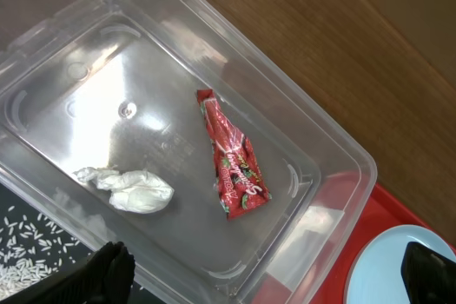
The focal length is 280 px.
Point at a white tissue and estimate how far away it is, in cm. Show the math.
Position in the image: (141, 191)
Edges: (122, 209), (124, 173)
Apparent size = sqrt((124 - 122)^2 + (209 - 173)^2) = 36 px
Physical size: about 3.2 cm
Distance from the camera = focal length * physical size / apparent size = 280 * 3.2 / 36 = 24.9 cm
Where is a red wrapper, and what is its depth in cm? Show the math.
Position in the image: (243, 190)
Edges: (203, 89), (250, 210)
Apparent size = sqrt((250 - 203)^2 + (210 - 89)^2) = 130 px
Physical size: about 13.6 cm
Distance from the camera = focal length * physical size / apparent size = 280 * 13.6 / 130 = 29.3 cm
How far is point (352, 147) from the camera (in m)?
0.244
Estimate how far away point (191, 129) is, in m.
0.301
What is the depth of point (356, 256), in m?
0.335
